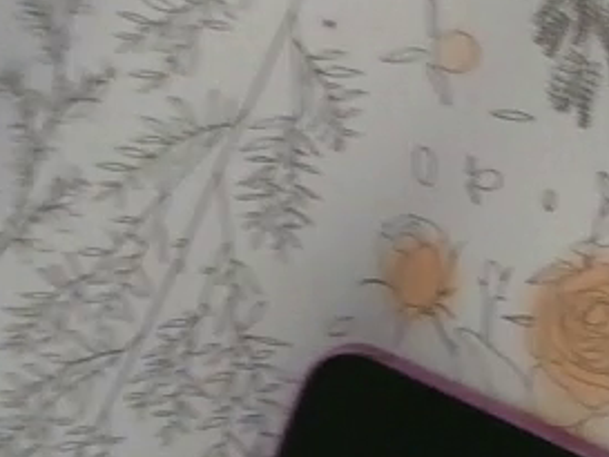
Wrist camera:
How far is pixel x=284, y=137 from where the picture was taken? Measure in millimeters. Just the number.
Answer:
218
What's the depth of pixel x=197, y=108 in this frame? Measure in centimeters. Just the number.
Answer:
22.5
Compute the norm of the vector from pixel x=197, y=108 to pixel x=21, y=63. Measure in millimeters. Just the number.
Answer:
50
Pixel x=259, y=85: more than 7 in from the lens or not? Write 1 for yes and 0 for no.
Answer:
1
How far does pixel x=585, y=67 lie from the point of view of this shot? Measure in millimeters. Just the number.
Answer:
196
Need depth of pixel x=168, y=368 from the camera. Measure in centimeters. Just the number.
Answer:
22.8
